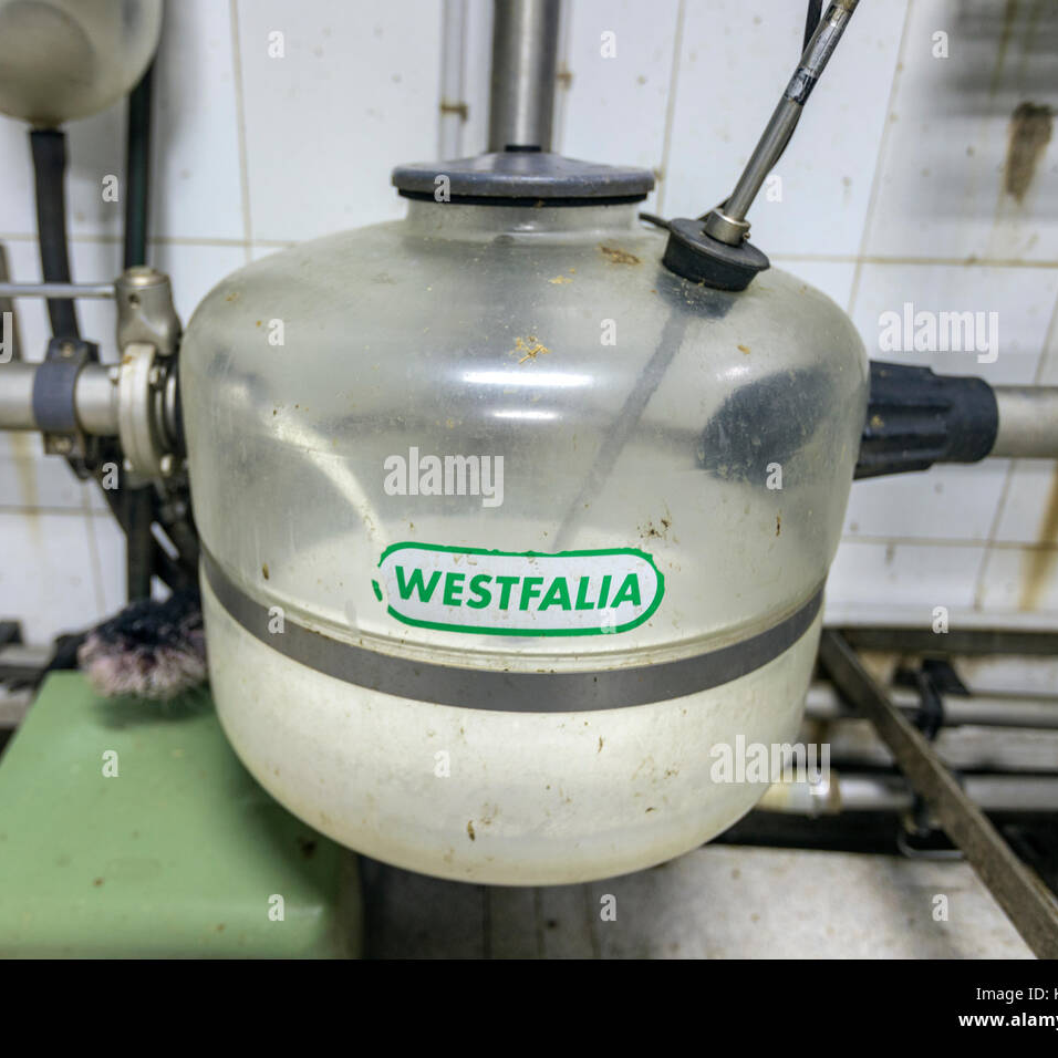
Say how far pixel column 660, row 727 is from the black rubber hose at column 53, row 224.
~55.8 centimetres
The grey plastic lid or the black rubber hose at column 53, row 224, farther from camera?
the black rubber hose
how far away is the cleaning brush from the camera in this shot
~70.7 centimetres
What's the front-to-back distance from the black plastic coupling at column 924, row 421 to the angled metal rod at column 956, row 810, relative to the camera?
~10.8 centimetres
